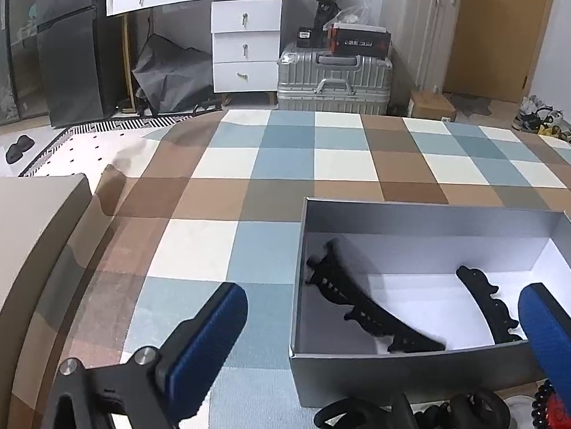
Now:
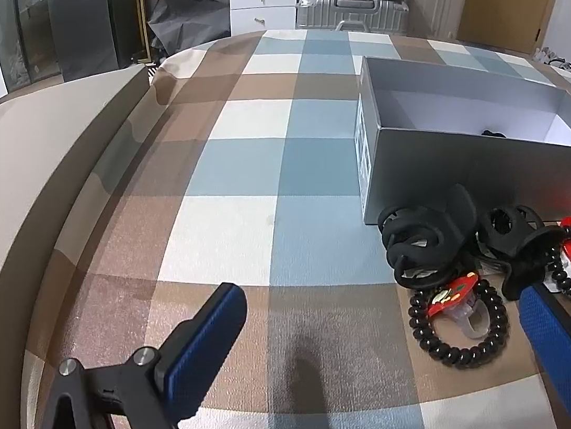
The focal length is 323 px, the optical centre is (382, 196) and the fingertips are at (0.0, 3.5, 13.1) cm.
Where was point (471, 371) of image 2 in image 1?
out of view
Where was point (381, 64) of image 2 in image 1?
[323, 209]
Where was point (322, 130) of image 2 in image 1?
[264, 270]
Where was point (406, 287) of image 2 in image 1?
out of view
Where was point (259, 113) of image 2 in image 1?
[202, 241]
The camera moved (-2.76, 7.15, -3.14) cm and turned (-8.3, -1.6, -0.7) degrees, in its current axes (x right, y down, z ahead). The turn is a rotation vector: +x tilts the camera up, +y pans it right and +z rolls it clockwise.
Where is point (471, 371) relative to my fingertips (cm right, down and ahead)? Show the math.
Match in image 1: out of view, so can't triangulate
Depth ~ 12.8 cm
Right of the camera ~ 4.1 cm
Down from the camera ~ 8.0 cm
Offset = (right, down, depth) - fingertips = (4.1, 8.0, 12.8) - (0.0, 3.5, 13.1) = (4.1, 4.5, -0.3) cm
Between the fingers? no
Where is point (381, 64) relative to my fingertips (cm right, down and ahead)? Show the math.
Match in image 1: (323, 209)
Lens distortion: too large to triangulate
Depth ~ 20.5 cm
Right of the camera ~ 0.0 cm
Down from the camera ~ -8.9 cm
Offset = (right, down, depth) - fingertips = (0.0, -8.9, 20.5) - (0.0, 3.5, 13.1) = (0.0, -12.4, 7.4) cm
Between the fingers? no
